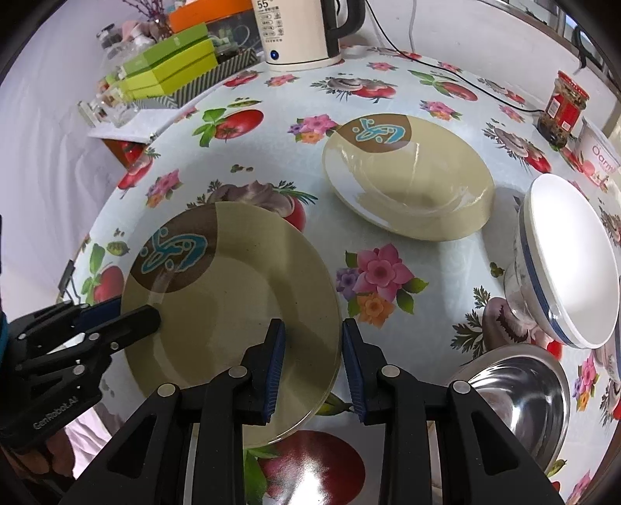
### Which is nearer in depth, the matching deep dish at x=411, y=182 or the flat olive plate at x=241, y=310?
The flat olive plate

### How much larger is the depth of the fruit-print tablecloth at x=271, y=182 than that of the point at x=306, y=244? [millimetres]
68 mm

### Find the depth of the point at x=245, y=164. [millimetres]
216 mm

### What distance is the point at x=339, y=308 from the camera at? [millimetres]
120 mm

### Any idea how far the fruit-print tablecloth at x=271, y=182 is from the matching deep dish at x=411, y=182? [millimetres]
120 mm

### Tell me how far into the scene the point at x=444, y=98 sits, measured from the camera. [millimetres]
242 mm

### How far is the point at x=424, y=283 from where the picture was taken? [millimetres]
147 mm

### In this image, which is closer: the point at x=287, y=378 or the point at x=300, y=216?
The point at x=287, y=378

